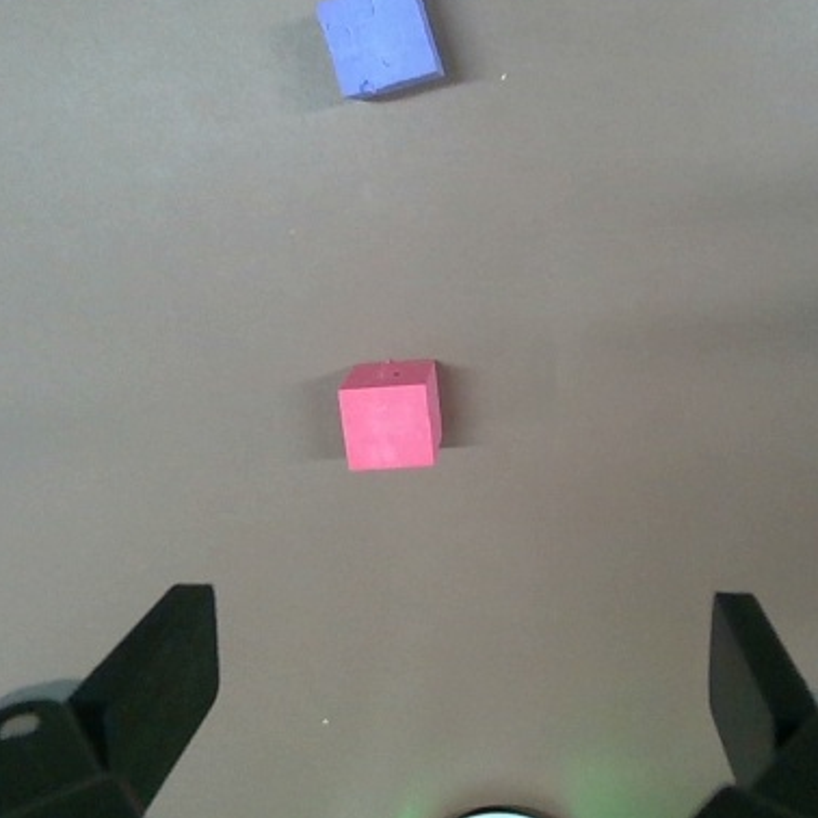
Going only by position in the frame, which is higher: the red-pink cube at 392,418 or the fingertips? In the frame, the red-pink cube at 392,418 appears higher than the fingertips.
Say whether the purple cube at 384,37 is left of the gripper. Yes.
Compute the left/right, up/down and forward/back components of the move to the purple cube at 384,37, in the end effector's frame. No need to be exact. Shift 0.07m to the left, 0.21m up and 0.37m forward.
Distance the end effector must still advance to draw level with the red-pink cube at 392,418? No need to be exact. Estimated 0.40m.
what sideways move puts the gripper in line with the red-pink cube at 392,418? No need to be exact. From here, 0.07m to the left.
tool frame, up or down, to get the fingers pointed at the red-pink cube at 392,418 It's down.
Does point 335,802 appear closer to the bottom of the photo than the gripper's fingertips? Yes.
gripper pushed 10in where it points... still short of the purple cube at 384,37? Yes.
